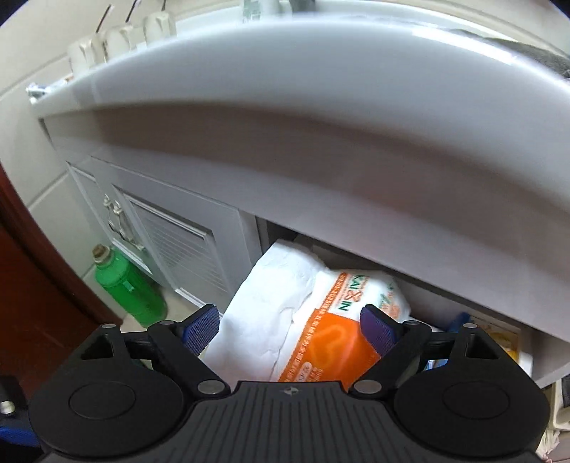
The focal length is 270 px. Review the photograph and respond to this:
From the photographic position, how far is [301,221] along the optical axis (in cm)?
15.4

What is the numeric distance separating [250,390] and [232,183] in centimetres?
13.0

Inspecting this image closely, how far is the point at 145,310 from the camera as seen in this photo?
2.380 feet

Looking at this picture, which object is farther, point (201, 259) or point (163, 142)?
point (201, 259)

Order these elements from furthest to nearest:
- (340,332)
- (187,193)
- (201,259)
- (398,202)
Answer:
(201,259)
(187,193)
(340,332)
(398,202)

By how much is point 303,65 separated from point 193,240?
239 mm

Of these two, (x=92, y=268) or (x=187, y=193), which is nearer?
(x=187, y=193)

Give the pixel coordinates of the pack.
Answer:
[331, 338]

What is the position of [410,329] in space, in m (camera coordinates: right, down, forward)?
(0.045, 0.031, 0.085)

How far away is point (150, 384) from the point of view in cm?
5.3

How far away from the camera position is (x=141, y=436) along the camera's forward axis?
0.04 meters

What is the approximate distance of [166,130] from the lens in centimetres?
15.4

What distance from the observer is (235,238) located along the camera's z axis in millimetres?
217

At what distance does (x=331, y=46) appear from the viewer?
0.201 feet

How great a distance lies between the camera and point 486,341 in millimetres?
69

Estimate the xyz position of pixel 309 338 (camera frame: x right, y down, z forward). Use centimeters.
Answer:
(1.5, 6.0, 16.2)

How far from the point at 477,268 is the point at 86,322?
0.99 metres

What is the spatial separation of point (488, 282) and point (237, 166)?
152 mm
